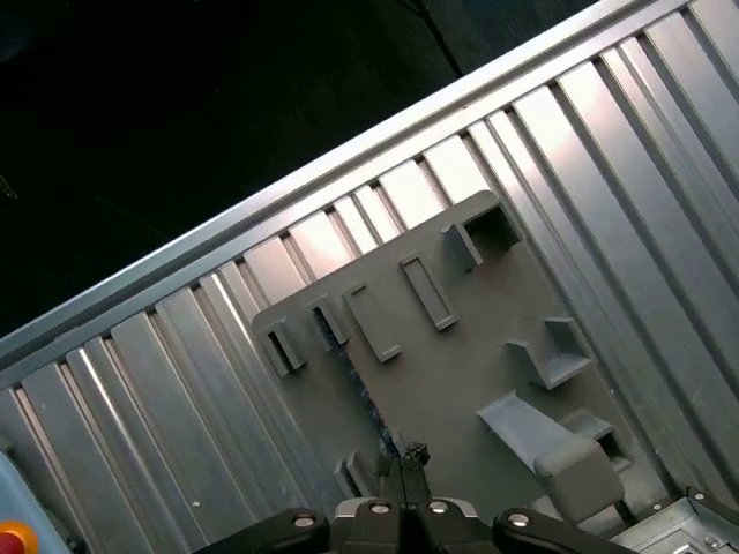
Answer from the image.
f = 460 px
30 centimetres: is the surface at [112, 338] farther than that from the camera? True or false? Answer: true
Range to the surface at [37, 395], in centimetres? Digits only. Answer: 35.0
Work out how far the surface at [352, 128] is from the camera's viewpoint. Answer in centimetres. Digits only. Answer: 117.4
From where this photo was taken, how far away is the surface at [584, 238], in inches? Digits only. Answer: 13.6
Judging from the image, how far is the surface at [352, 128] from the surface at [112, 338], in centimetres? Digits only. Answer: 94.1
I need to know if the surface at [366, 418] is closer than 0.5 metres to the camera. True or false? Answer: true
